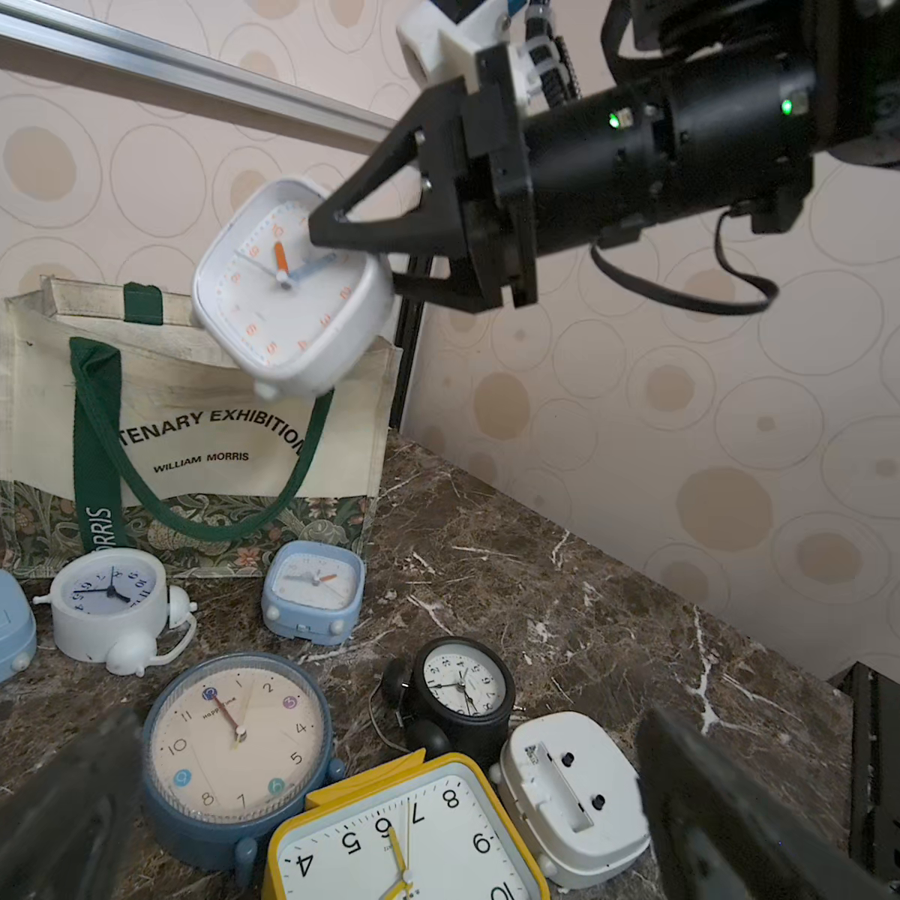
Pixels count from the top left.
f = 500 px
Q1. If the yellow square clock at (408, 829) were moved to the other side of the round blue clock at (238, 723), which way would it travel in the picture, right or left?
A1. left

Q2. If you read the image row by row starting at the bottom edge, which of the pale grey-blue alarm clock at (313, 589) or the yellow square clock at (408, 829) comes up first?
A2. the yellow square clock

Q3. The gripper is over the yellow square clock at (408, 829) and must go to the round blue clock at (238, 723). Which way across the image should it move, right or left?
A3. left

